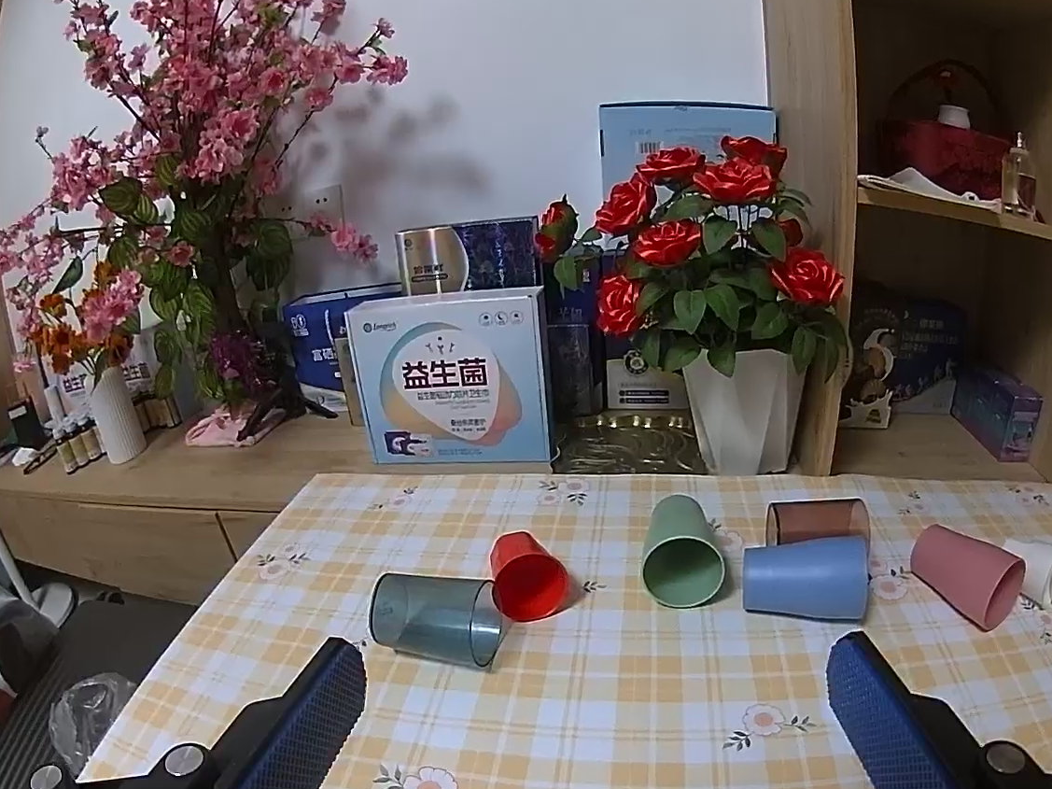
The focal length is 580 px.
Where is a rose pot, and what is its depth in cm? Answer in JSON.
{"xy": [749, 412], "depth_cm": 67.0}
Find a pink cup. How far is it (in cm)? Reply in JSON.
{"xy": [977, 576], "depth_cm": 41.3}
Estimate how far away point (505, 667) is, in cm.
43.8
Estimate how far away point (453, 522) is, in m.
0.628
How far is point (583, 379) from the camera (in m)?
0.901
